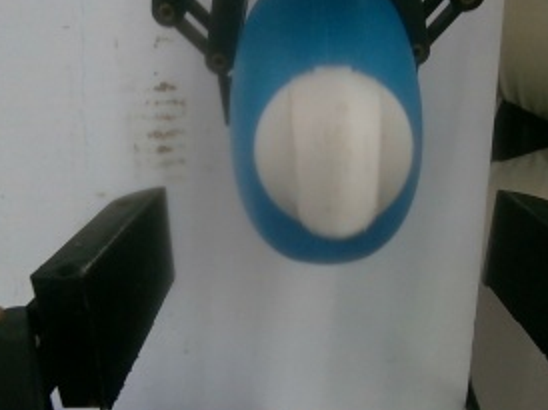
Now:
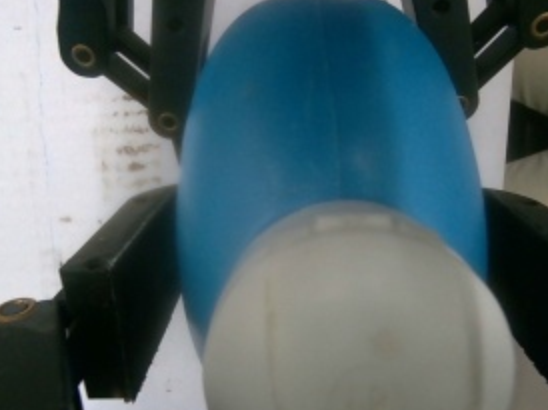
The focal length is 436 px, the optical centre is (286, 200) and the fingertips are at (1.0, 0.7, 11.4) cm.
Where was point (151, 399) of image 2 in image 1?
[169, 360]
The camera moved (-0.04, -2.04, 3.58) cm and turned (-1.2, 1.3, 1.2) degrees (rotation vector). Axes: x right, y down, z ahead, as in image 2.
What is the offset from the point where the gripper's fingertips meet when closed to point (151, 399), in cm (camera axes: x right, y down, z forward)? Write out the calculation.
Match in image 1: (169, 360)
Lens distortion: small
Corrected for the turn = (169, 360) rotated by (1.2, -1.3, -1.2) degrees = (163, 353)
Disparity in y = 353 - 399 = -46 px
Pixels from centre = 353 - 200 = 153 px
Depth = (focal length * move down - pixels from centre * move ahead) / disparity = (436 * (-2.04) - 153 * 3.58) / (-46) = (-889.44 - 547.74) / (-46) = -1437.18 / (-46) = 31.2 cm
Right of the camera ≈ -9.8 cm
Down from the camera ≈ 14.4 cm
Offset = (right, down, depth) - fingertips = (-9.8, 14.4, 31.2) - (1.0, 0.7, 11.4) = (-10.8, 13.7, 19.8) cm
Is that point where the fingertips would close? no
